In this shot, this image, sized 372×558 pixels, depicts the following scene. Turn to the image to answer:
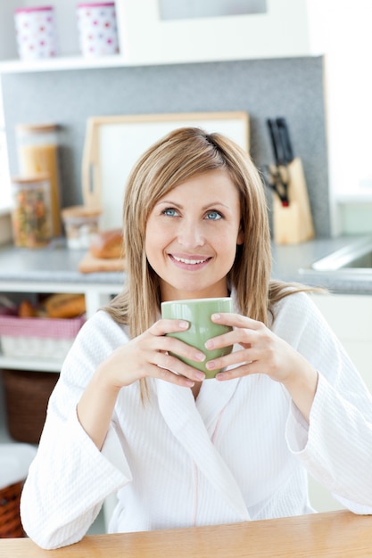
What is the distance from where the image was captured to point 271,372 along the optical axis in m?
1.23

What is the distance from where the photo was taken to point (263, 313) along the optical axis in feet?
5.05

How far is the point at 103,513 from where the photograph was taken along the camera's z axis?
308cm

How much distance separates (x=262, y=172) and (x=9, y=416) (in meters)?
1.20

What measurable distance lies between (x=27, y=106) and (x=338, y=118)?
118 cm

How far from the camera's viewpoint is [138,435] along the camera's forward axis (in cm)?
148

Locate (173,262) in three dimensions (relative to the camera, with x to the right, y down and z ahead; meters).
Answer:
(-0.02, -0.03, 1.42)

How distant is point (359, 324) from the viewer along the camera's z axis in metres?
2.42

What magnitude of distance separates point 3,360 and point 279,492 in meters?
1.60

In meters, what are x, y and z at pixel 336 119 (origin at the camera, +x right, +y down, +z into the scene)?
(0.51, -0.54, 3.02)

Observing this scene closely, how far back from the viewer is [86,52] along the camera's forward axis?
117 inches

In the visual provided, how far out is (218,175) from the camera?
144 cm

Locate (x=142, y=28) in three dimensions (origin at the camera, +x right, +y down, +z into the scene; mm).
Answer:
(-136, -777, 2793)

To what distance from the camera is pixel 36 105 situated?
3.39m

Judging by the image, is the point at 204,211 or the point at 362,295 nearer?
the point at 204,211

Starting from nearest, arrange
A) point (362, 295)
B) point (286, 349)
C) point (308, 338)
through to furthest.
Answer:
1. point (286, 349)
2. point (308, 338)
3. point (362, 295)

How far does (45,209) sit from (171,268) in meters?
1.92

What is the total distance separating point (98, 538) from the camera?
47.4 inches

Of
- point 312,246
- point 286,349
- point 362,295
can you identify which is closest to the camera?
point 286,349

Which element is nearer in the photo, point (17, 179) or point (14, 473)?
point (14, 473)

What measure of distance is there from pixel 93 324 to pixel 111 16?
1.70 m

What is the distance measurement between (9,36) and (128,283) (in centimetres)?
210

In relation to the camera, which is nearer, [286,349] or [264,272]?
[286,349]
